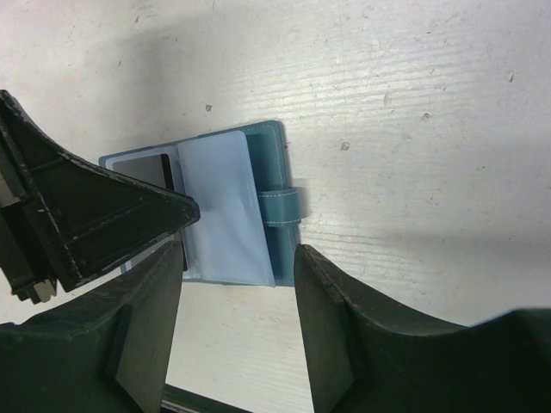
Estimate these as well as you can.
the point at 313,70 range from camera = 21.4 centimetres
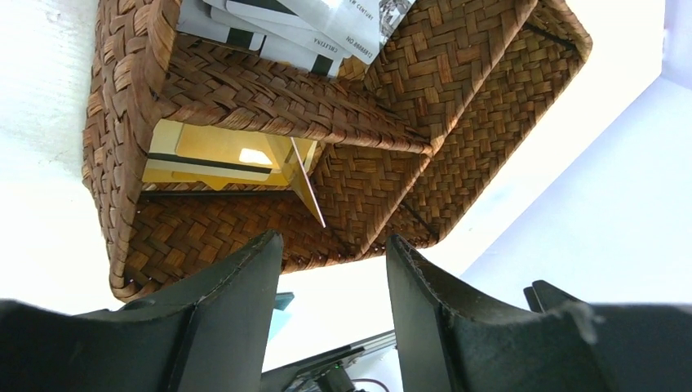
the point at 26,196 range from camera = 17.7 centimetres
